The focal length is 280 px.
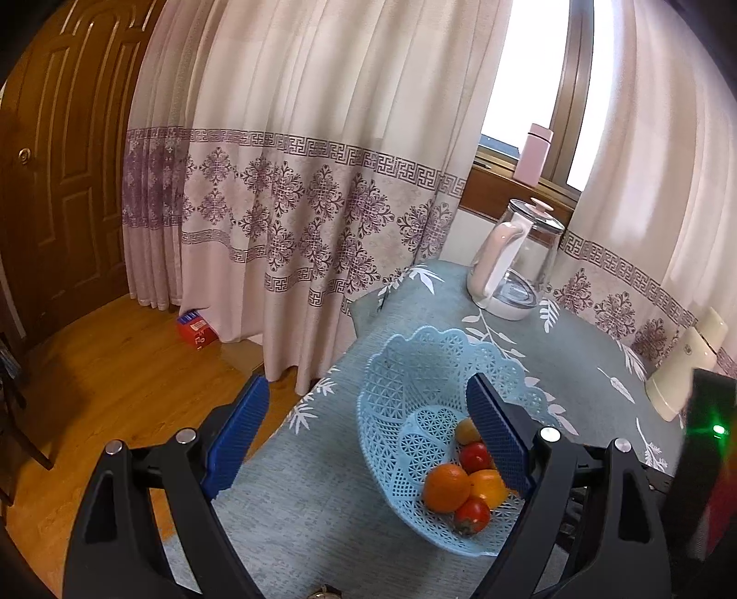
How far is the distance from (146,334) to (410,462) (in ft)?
4.571

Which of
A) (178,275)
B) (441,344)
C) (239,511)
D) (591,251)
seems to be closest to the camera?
(239,511)

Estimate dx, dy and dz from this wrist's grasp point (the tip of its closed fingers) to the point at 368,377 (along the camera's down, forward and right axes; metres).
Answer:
(0.022, 0.078, 0.002)

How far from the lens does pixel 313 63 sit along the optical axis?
0.503 m

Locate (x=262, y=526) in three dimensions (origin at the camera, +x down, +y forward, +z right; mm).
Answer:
(156, 141, -72)

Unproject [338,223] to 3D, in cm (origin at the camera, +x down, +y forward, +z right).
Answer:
(-20.2, 70.8, -7.0)

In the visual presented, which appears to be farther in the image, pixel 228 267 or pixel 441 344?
pixel 228 267

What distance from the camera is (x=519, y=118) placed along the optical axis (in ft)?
1.989

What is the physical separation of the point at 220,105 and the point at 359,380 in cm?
102.7

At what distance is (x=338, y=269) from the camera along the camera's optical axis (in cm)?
80.5

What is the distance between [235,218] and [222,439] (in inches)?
36.60

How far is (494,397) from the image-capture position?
0.093 m

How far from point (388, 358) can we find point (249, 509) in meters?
0.168

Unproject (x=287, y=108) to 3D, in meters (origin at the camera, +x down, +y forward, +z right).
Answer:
(-0.569, 0.672, -0.231)

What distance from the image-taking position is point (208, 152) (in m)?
0.814

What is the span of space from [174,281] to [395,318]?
1.274 metres

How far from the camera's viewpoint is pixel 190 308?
3.722 ft

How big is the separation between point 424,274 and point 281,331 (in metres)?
0.590

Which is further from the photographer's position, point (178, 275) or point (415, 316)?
point (178, 275)

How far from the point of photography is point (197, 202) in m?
0.893

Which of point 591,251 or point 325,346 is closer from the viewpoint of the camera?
point 591,251

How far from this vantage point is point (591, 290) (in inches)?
21.66

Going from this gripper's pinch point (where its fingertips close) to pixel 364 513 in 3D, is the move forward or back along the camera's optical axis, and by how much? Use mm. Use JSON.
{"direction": "forward", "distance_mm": 35}

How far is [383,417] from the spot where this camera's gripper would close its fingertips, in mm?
114

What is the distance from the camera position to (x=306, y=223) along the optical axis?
76.2 centimetres

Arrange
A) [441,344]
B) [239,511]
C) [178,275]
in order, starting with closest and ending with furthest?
[239,511] < [441,344] < [178,275]

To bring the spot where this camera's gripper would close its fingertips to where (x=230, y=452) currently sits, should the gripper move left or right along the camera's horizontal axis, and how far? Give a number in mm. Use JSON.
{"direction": "left", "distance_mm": 42}
